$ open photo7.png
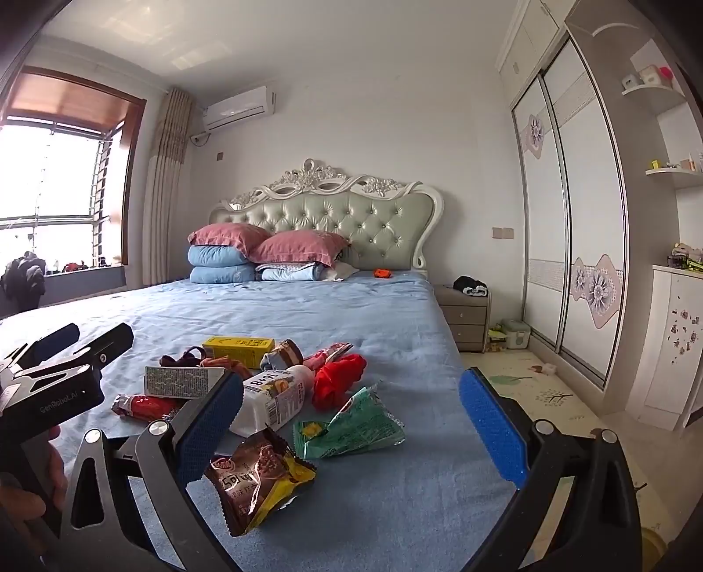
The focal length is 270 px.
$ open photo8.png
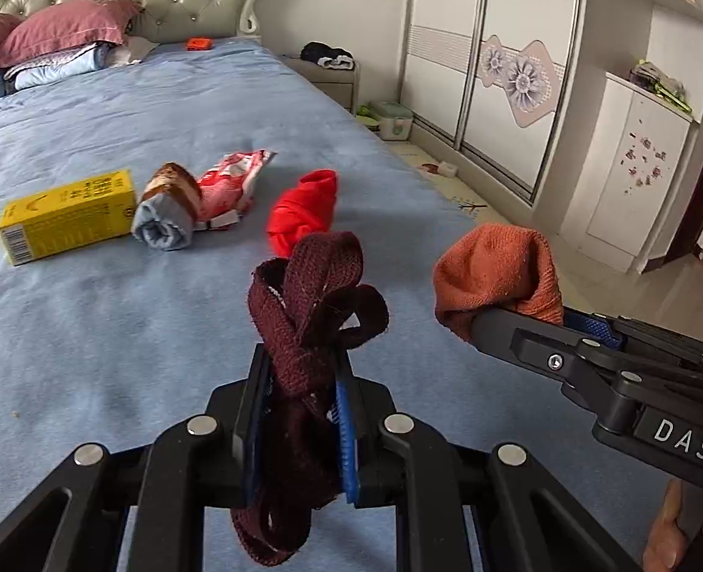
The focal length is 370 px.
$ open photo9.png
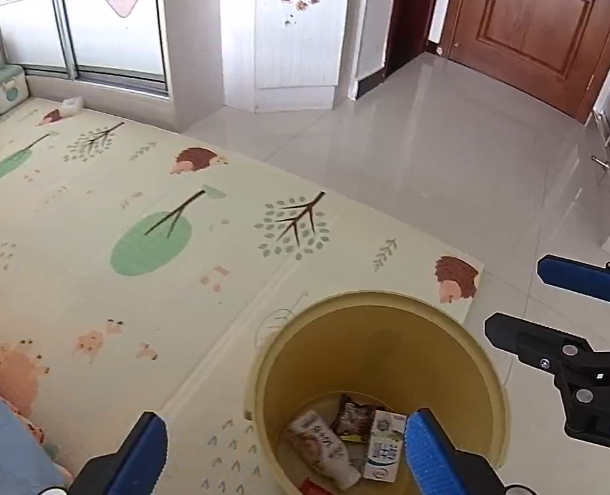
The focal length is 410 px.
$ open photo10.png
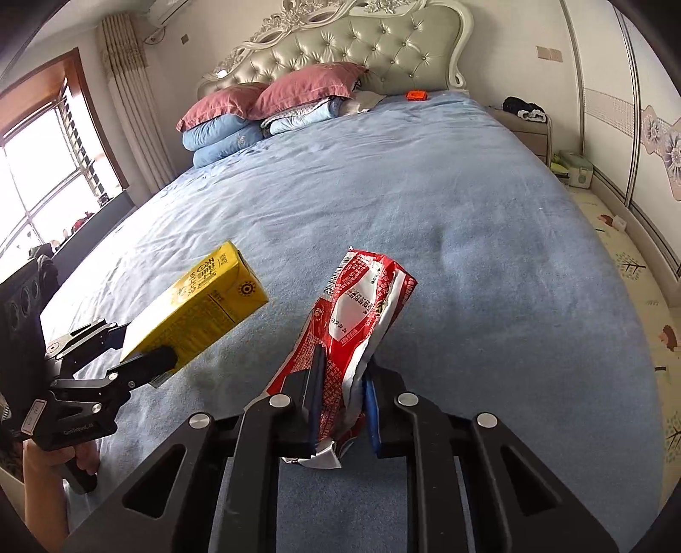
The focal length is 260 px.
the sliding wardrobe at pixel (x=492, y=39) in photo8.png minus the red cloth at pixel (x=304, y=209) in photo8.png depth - 42.4 in.
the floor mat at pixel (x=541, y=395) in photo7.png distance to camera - 42.6 in.
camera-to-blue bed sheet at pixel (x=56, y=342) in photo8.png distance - 6.7 in.
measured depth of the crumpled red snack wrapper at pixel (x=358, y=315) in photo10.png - 4.2 in.
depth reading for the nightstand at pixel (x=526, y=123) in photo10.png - 35.7 in.
